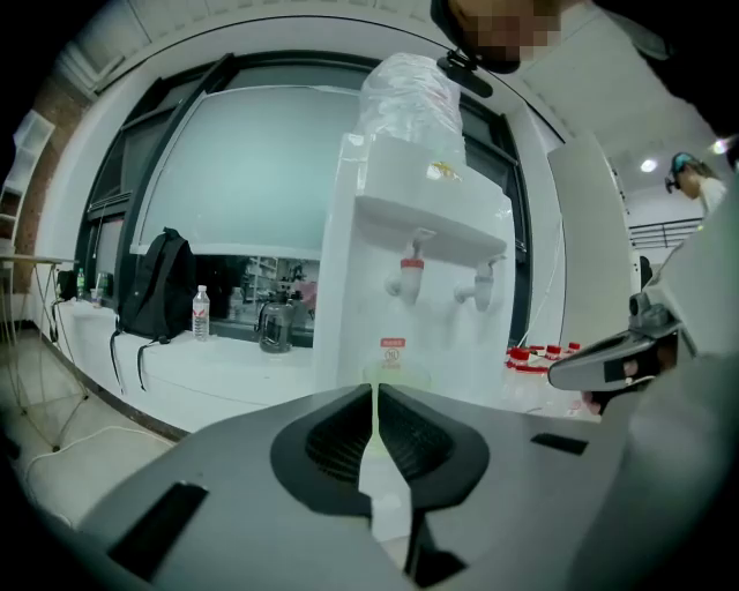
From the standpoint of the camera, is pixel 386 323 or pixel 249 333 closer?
pixel 386 323

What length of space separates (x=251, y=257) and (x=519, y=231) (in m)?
1.770

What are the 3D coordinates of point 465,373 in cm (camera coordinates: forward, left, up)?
(25.4, -15.5, -12.6)

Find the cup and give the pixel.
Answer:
[393, 372]

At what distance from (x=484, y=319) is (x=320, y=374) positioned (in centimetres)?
26.0

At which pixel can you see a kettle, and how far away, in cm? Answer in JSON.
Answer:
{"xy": [275, 323], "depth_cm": 55.5}

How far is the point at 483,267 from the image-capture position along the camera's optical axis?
203 mm

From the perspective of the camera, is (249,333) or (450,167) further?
(249,333)

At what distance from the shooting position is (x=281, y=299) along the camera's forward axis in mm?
583

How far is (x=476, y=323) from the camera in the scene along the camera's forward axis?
256 mm

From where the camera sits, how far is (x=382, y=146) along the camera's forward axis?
0.577 ft

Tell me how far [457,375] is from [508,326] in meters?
0.119

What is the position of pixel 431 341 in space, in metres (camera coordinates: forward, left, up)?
(0.236, -0.084, -0.062)

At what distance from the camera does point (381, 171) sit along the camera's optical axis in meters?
0.176

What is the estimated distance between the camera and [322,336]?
171mm

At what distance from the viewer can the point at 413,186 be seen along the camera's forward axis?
7.25 inches

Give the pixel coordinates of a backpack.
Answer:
(156,290)

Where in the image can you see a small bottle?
(200, 314)

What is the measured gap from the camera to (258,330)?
559 millimetres

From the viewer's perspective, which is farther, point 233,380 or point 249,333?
point 249,333

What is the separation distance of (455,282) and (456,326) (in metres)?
0.066
